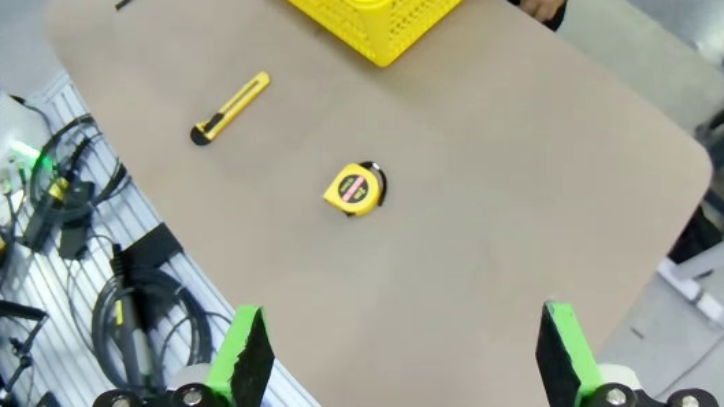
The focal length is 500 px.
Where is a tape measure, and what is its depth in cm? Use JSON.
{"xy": [359, 189], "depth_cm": 61.1}
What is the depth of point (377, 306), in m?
0.57
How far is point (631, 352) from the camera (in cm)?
137.6
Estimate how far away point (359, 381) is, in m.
0.54
